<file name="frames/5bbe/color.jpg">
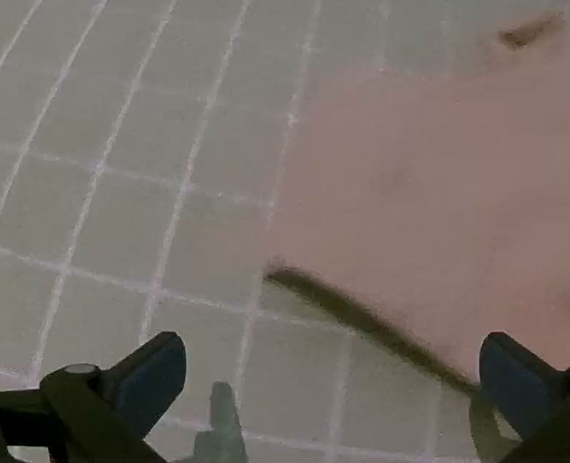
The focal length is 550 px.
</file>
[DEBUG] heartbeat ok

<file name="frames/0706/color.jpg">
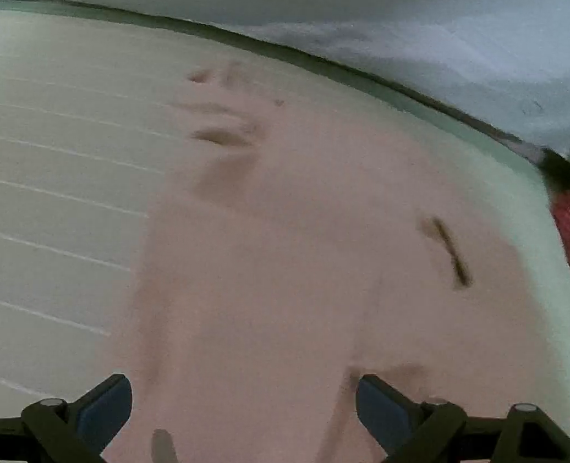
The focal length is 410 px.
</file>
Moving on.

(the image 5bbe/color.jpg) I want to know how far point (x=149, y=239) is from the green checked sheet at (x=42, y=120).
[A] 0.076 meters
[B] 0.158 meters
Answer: A
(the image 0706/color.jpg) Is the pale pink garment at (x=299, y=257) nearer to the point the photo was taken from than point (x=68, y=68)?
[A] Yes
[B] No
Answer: A
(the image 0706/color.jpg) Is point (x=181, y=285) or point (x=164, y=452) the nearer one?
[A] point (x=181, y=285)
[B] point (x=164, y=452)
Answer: B
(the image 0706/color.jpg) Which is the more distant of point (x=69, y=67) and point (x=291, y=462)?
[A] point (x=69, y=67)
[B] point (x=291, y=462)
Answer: A
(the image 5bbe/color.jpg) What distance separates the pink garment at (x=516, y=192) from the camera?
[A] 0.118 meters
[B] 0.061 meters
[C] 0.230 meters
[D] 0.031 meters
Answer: C
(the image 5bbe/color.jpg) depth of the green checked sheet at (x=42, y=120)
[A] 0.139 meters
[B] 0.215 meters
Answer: B
